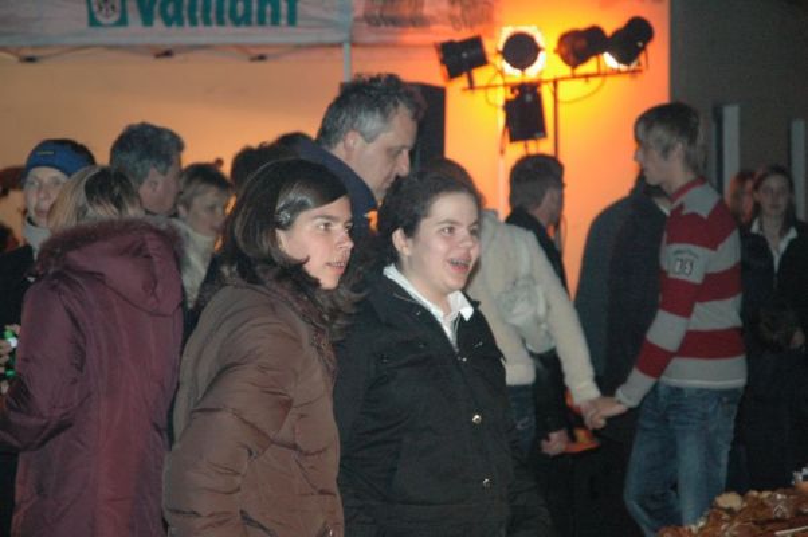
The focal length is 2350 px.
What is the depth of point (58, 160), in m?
6.333
